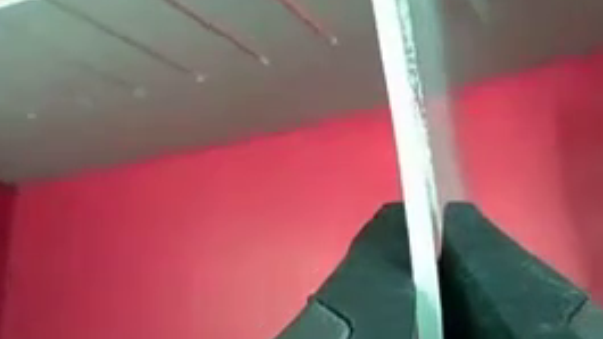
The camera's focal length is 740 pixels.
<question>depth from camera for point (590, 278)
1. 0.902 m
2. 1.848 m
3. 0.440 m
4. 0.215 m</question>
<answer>4</answer>
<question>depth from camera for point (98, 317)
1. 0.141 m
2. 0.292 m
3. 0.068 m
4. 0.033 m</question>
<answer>2</answer>
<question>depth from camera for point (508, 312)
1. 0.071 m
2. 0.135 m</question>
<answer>1</answer>
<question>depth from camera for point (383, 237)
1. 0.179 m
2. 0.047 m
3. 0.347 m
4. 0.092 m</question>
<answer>4</answer>
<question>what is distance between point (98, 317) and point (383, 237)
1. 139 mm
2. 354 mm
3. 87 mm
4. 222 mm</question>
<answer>4</answer>
